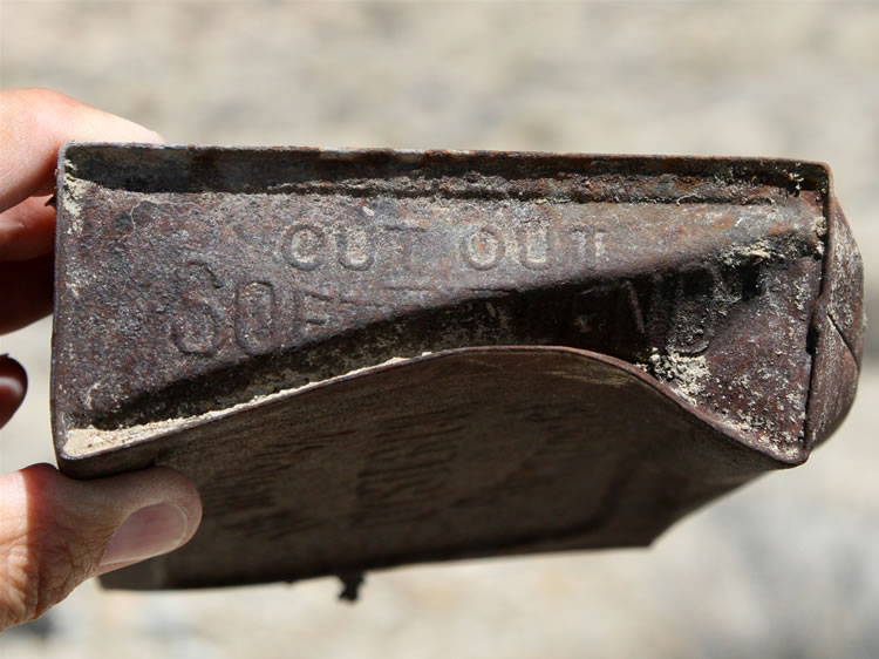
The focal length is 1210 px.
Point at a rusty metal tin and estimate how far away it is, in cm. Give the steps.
Position in the image: (440, 344)
Endpoints: (53, 355), (862, 332)
Size in the image = sqrt((862 - 53)^2 + (355 - 332)^2) = 809 px
True size: about 15.0 cm
Depth = focal length * true size / size in the image = 1210 * 15.0 / 809 = 22.4 cm
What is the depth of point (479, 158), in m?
0.219
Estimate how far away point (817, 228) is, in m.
0.225
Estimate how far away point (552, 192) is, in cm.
22.3
